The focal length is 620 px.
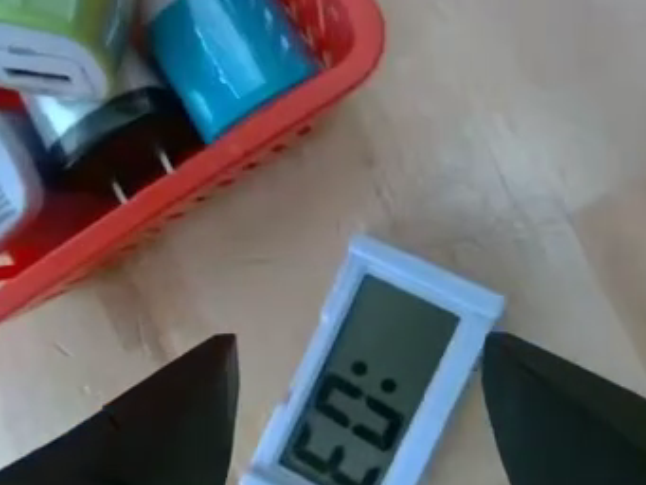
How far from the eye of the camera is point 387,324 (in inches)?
4.85

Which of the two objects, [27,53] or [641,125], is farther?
[641,125]

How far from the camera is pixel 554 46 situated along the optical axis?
0.134 meters

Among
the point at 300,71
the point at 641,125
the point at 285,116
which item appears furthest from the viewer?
the point at 641,125

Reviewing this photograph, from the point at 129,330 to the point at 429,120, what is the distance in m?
0.088

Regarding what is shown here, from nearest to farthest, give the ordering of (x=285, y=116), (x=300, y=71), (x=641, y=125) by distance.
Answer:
(x=285, y=116) → (x=300, y=71) → (x=641, y=125)

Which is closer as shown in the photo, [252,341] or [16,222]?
[16,222]

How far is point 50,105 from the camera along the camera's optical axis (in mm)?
113

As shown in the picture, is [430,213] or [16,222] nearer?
[16,222]

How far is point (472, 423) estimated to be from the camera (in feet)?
0.446

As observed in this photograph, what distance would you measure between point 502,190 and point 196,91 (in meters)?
0.069

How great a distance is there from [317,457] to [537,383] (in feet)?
0.183

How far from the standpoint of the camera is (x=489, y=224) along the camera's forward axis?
0.446 ft

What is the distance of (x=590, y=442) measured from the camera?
73 millimetres

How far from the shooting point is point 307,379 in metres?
0.126

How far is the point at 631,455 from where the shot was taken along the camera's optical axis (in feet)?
0.216

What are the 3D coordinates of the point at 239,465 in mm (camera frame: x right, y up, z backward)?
(-20, -53, -145)

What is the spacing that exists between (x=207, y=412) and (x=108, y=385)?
0.080m

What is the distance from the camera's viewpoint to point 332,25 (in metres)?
0.090

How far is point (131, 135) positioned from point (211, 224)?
0.120ft

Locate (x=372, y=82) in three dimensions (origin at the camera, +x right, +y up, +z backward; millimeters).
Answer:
(11, 37, -141)

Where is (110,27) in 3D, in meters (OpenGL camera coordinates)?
(-0.035, 0.035, -0.100)
